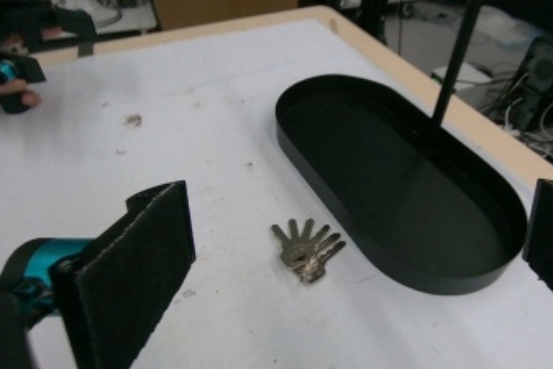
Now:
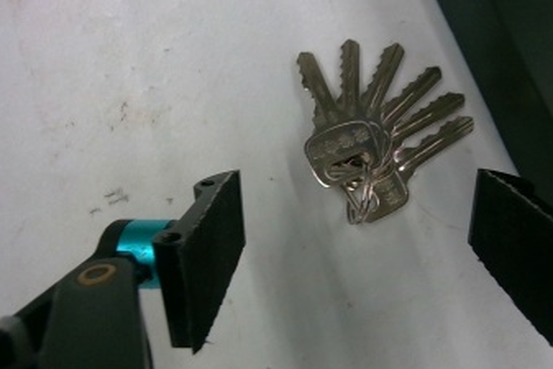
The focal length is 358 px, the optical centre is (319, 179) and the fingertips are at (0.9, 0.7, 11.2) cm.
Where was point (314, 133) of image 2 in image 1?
[283, 250]
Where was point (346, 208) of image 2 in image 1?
[299, 280]
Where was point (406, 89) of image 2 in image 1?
[317, 233]
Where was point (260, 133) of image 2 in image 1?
[257, 257]
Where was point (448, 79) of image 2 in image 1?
[333, 228]
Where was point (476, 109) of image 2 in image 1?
[347, 239]
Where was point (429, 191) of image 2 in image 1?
[333, 269]
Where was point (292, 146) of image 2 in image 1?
[272, 261]
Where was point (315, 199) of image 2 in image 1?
[285, 279]
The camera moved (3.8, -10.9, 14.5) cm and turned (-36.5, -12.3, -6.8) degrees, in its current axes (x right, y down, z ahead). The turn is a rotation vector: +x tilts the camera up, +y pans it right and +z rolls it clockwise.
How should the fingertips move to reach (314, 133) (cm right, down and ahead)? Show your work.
In image 1: (283, 250)
Lens distortion: small
Without the rotation = (283, 250) rotated by (36.5, 12.3, 6.8) degrees = (369, 9)
Parallax in y = 9 - 133 = -124 px
Pixels from centre = 9 - 179 = -170 px
Depth = (focal length × move down - pixels from centre × move ahead) / parallax = (358 × (-10.9) - (-170) × 14.5) / (-124) = (-3902.2 - (-2465)) / (-124) = -1437.2 / (-124) = 11.6 cm
Right of the camera = (x - centre x) × depth / focal length = (314 - 319) × 11.6 / 358 = -0.2 cm
Down from the camera = (y - centre y) × depth / focal length = (133 - 179) × 11.6 / 358 = -1.5 cm
From the fingertips = (right, down, depth) - fingertips = (-0.2, -1.5, 11.6) - (0.9, 0.7, 11.2) = (-1.1, -2.2, 0.4) cm
Is that point where the fingertips would close? no
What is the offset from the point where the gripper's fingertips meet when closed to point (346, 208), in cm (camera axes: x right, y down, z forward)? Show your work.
In image 1: (299, 280)
Lens distortion: small
Without the rotation = (299, 280) rotated by (36.5, 12.3, 6.8) degrees = (382, 45)
Parallax in y = 45 - 208 = -163 px
Pixels from centre = 45 - 179 = -134 px
Depth = (focal length × move down - pixels from centre × move ahead) / parallax = (358 × (-10.9) - (-134) × 14.5) / (-163) = (-3902.2 - (-1943)) / (-163) = -1959.2 / (-163) = 12.0 cm
Right of the camera = (x - centre x) × depth / focal length = (346 - 319) × 12.0 / 358 = 0.9 cm
Down from the camera = (y - centre y) × depth / focal length = (208 - 179) × 12.0 / 358 = 1.0 cm
From the fingertips = (right, down, depth) - fingertips = (0.9, 1.0, 12.0) - (0.9, 0.7, 11.2) = (0.0, 0.3, 0.8) cm
Is that point where the fingertips would close? maybe
